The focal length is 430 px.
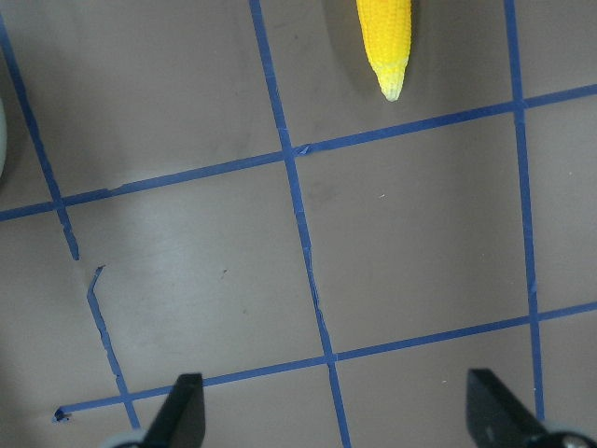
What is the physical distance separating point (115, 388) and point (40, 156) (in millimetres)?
276

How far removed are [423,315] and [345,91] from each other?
0.858 ft

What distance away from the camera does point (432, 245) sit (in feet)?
1.549

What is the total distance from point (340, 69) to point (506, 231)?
0.813ft

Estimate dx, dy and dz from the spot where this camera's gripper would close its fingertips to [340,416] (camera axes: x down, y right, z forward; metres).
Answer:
(0.175, 0.037, 0.366)

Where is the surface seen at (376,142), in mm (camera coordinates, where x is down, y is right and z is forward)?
(-85, 78, 442)

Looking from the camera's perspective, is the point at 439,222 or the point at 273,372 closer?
the point at 439,222

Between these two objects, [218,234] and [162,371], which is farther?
[162,371]

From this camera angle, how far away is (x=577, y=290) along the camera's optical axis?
1.609ft

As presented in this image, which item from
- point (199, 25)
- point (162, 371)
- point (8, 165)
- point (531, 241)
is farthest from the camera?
point (162, 371)

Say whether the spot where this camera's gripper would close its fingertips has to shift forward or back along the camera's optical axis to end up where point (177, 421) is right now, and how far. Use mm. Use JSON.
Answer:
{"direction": "back", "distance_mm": 44}

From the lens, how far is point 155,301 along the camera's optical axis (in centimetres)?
48.2

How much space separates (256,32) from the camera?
0.413 metres

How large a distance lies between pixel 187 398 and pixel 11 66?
0.430 metres

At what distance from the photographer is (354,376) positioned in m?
0.513

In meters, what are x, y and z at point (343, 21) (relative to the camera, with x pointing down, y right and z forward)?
(-0.194, 0.042, 0.412)

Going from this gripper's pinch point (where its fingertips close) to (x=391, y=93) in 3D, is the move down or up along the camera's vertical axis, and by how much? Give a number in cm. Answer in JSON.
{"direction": "up", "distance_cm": 18.0}

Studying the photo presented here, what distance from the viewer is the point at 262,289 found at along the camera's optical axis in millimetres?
481

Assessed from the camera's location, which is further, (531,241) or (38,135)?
(531,241)

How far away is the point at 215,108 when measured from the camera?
43.0cm

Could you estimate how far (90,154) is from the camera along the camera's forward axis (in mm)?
439

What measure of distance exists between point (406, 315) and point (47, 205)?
1.334 ft

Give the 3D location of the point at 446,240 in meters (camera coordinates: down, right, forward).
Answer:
(0.016, 0.159, 0.471)

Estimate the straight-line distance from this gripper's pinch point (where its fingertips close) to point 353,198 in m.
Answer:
0.312

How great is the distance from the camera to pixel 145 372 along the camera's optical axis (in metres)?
0.505

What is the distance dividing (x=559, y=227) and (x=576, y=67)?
0.164m

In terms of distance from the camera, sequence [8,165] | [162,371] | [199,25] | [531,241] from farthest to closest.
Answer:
[162,371], [531,241], [8,165], [199,25]
